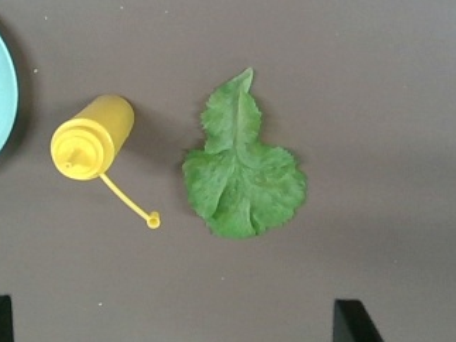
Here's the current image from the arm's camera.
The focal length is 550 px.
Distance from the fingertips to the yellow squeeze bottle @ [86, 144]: 25cm.
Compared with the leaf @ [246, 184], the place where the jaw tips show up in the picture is lower.
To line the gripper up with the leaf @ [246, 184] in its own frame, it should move 5cm to the right and 6cm down.
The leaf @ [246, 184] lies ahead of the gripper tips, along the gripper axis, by 38cm.
